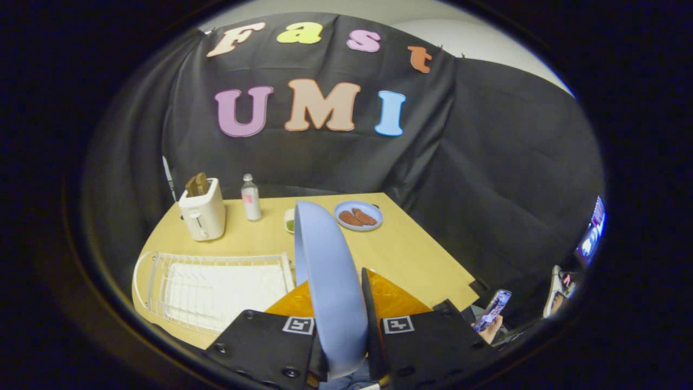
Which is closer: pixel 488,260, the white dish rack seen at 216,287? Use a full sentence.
Out of pixel 488,260 and the white dish rack seen at 216,287, closest to the camera is the white dish rack seen at 216,287.
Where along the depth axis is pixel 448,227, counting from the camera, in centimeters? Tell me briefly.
Pixel 448,227 appears at a camera distance of 105.8 cm.
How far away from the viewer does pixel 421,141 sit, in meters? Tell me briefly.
Measured from the camera, pixel 421,141 is 1.045 m away.
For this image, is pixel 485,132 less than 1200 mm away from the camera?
yes
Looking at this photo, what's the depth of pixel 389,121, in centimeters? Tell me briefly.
The depth of pixel 389,121 is 92.4 cm.
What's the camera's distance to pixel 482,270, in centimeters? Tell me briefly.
Looking through the camera, pixel 482,270 is about 76.8 cm away.
